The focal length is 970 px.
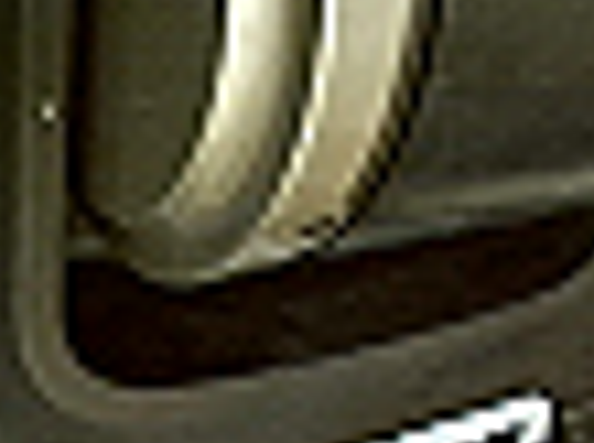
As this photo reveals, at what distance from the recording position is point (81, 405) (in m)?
0.214

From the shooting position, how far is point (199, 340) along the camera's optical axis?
250mm

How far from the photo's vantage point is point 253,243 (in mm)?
169

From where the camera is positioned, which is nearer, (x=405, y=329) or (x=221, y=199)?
(x=221, y=199)

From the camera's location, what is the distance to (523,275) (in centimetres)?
31.0

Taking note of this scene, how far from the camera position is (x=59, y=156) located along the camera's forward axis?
188 millimetres

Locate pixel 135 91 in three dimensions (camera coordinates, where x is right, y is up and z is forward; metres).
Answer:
(-0.030, 0.024, 0.176)

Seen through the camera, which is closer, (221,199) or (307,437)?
(221,199)

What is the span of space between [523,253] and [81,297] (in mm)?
150

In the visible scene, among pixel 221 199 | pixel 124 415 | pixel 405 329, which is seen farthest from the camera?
pixel 405 329

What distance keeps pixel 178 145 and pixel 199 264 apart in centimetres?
2.3

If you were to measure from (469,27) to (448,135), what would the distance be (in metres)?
0.019

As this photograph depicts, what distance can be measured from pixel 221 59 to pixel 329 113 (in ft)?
0.062

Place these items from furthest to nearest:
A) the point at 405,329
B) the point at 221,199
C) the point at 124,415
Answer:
the point at 405,329, the point at 124,415, the point at 221,199

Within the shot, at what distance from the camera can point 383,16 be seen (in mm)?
149

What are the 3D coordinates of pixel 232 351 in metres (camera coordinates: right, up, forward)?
(-0.017, -0.034, 0.250)

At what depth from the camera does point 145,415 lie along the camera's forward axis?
0.743 feet

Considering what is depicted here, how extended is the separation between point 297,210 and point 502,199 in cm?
5.1

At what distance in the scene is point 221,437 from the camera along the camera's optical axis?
0.274m

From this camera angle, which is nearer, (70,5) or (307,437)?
(70,5)

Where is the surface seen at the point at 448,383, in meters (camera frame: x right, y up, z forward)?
(0.049, -0.054, 0.327)

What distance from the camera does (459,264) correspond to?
31.1cm
